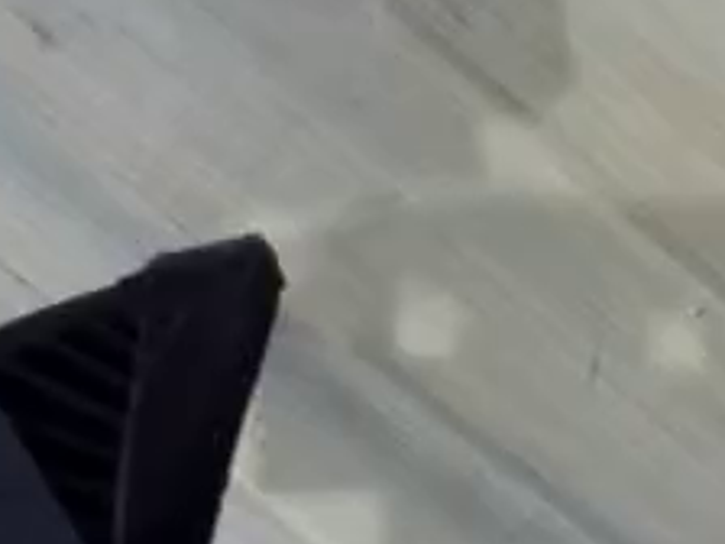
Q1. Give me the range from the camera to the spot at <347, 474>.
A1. 38.9 centimetres.

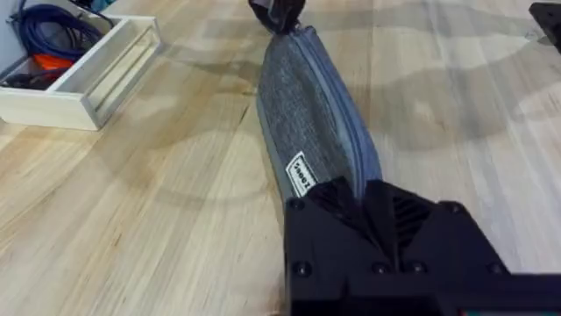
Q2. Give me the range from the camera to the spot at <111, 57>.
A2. 39.0 centimetres.

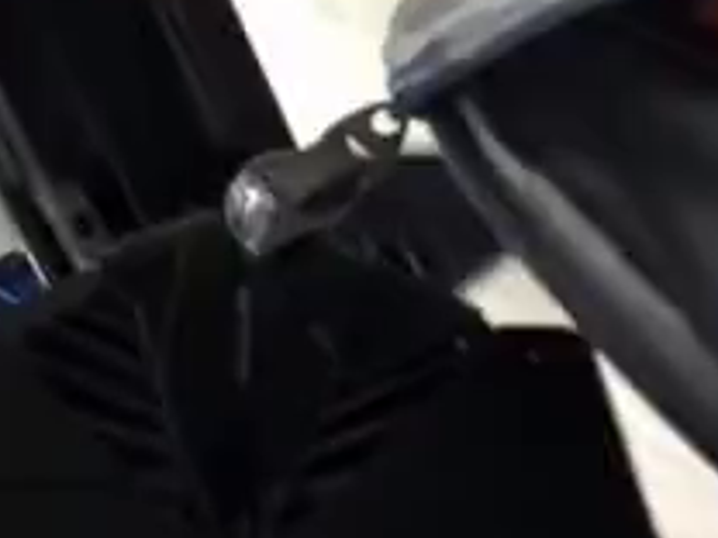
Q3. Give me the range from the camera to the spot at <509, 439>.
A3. 13.4 centimetres.

